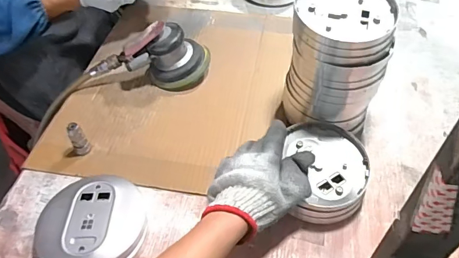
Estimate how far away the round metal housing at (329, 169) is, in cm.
56.6
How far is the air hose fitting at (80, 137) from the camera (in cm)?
59.4
